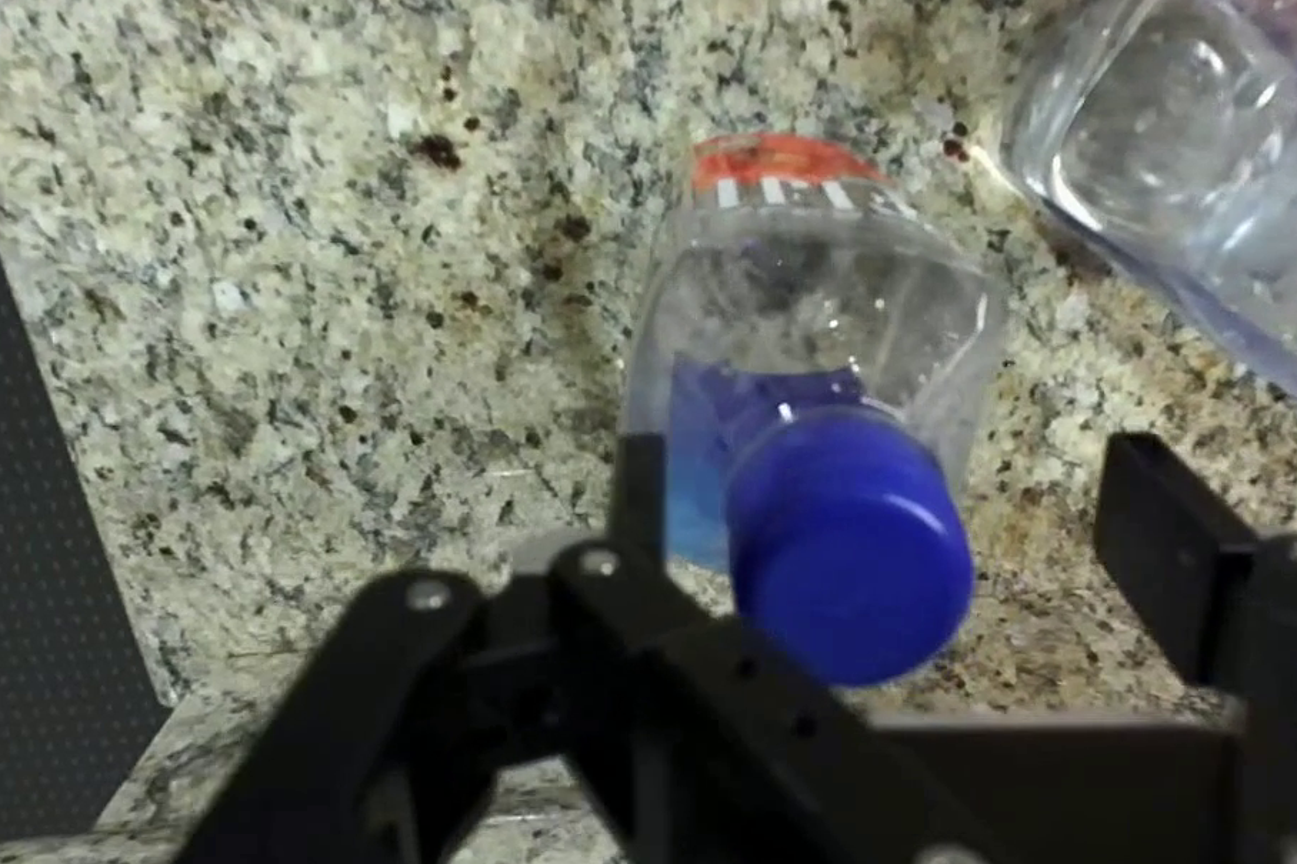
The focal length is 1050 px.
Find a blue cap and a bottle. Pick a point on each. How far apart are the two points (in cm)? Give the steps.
Blue cap: pixel (850, 561), depth ≈ 12.6 cm
Bottle: pixel (819, 312), depth ≈ 16.5 cm
Difference in the image plane ≈ 3.3 cm
Depth difference = 16.5 - 12.6 = 3.9 cm
Distance = sqrt(difference in the image plane^2 + depth difference^2) = sqrt(3.3^2 + 3.9^2) = 5.1 cm
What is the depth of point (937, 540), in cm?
12.5
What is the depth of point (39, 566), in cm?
134.1
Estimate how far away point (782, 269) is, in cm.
16.9
